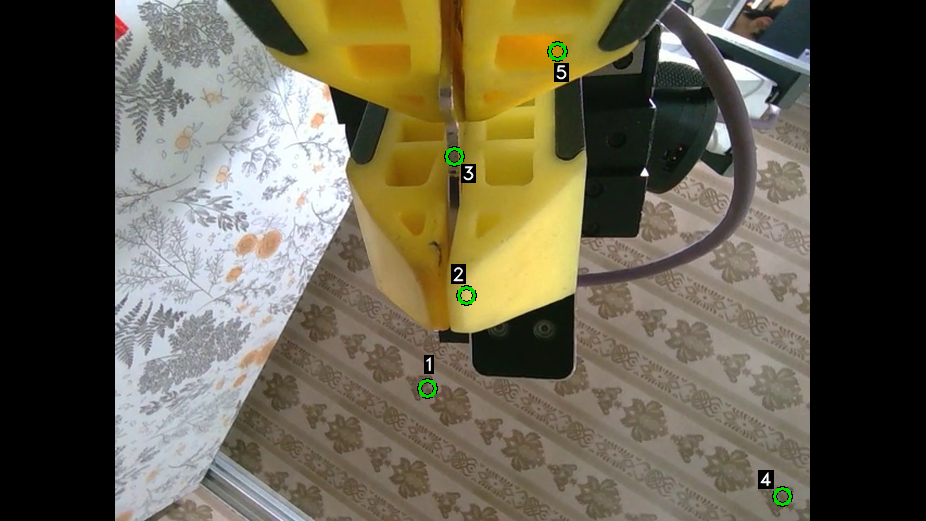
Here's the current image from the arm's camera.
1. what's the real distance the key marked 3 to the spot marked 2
2.8 cm
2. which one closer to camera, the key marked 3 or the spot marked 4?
the key marked 3
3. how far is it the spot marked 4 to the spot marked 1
55.5 cm
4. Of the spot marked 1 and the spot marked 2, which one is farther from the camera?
the spot marked 1
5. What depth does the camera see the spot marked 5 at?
6.8 cm
